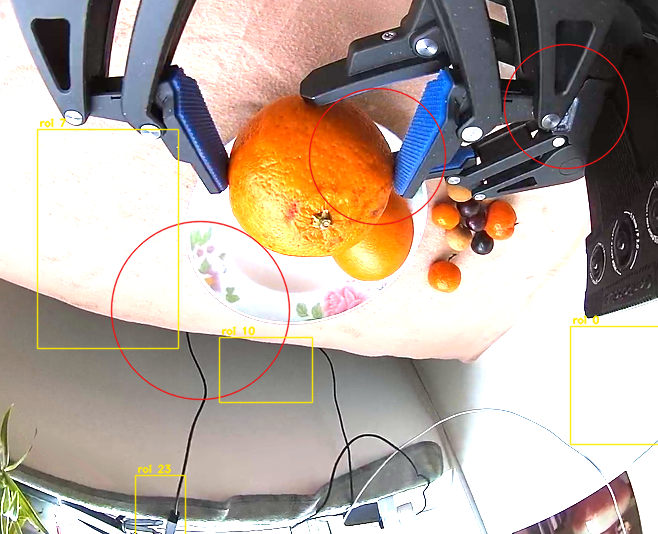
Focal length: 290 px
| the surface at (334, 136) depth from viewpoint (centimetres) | 9.4 |
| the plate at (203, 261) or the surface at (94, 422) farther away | surface at (94, 422) |
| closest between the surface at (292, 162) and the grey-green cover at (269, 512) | surface at (292, 162) |
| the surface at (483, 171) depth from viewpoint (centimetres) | 12.7 |
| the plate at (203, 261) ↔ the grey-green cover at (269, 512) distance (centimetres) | 32.9 |
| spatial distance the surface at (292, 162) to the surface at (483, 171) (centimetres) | 9.8 |
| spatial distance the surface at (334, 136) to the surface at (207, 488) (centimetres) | 38.8 |
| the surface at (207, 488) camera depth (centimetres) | 25.6 |
